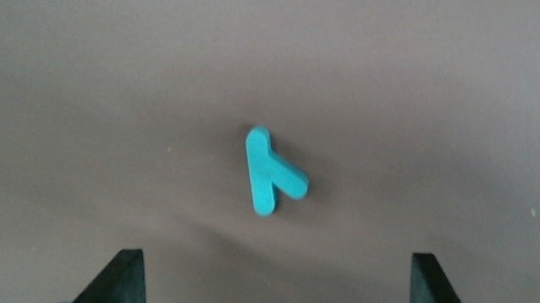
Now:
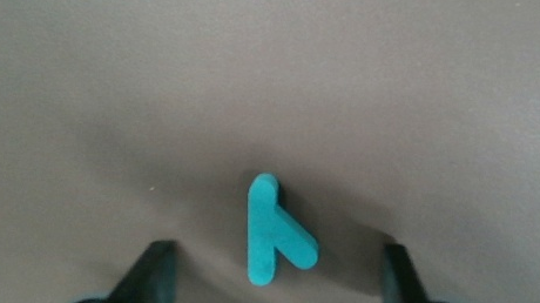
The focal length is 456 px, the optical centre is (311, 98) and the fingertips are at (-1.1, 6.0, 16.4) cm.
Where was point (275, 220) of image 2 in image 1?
[270, 162]
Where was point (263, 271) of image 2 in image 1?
[265, 203]
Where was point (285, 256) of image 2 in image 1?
[282, 189]
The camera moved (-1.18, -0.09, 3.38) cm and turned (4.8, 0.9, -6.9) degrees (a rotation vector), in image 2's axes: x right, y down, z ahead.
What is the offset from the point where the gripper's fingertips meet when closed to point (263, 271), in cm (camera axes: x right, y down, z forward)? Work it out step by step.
In image 1: (265, 203)
Lens distortion: small
Without the rotation = (265, 203) rotated by (-4.8, -0.9, 6.9) degrees = (242, 237)
Disparity in y = 237 − 271 = -34 px
Pixels from centre = 237 − 98 = 139 px
Depth = (focal length × move down − pixels from centre × move ahead) ÷ disparity = (456 × (-0.09) − 139 × 3.38) ÷ (-34) = (-41.04 − 469.82) ÷ (-34) = -510.86 ÷ (-34) = 15.0 cm
Right of the camera = (x − centre x) × depth ÷ focal length = (263 − 311) × 15.0 ÷ 456 = -1.6 cm
Down from the camera = (y − centre y) × depth ÷ focal length = (271 − 98) × 15.0 ÷ 456 = 5.7 cm
From the fingertips = (right, down, depth) − fingertips = (-1.6, 5.7, 15.0) − (-1.1, 6.0, 16.4) = (-0.5, -0.3, -1.4) cm
Between the fingers? yes
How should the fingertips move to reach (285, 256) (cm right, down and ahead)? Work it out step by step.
In image 1: (282, 189)
Lens distortion: small
Without the rotation = (282, 189) rotated by (-4.8, -0.9, 6.9) degrees = (261, 225)
Disparity in y = 225 − 256 = -31 px
Pixels from centre = 225 − 98 = 127 px
Depth = (focal length × move down − pixels from centre × move ahead) ÷ disparity = (456 × (-0.09) − 127 × 3.38) ÷ (-31) = (-41.04 − 429.26) ÷ (-31) = -470.3 ÷ (-31) = 15.2 cm
Right of the camera = (x − centre x) × depth ÷ focal length = (285 − 311) × 15.2 ÷ 456 = -0.9 cm
Down from the camera = (y − centre y) × depth ÷ focal length = (256 − 98) × 15.2 ÷ 456 = 5.3 cm
From the fingertips = (right, down, depth) − fingertips = (-0.9, 5.3, 15.2) − (-1.1, 6.0, 16.4) = (0.2, -0.7, -1.2) cm
Between the fingers? yes
